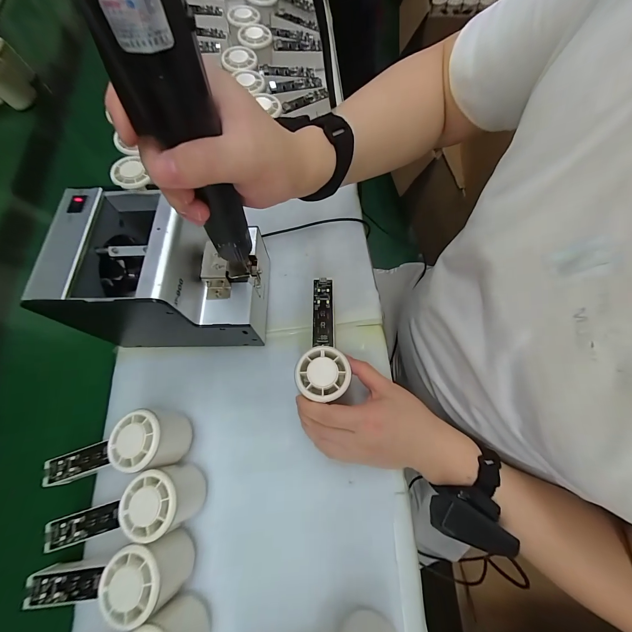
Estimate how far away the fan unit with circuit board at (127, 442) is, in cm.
30.5
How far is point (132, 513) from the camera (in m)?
0.266
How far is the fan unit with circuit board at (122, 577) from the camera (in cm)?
26.0
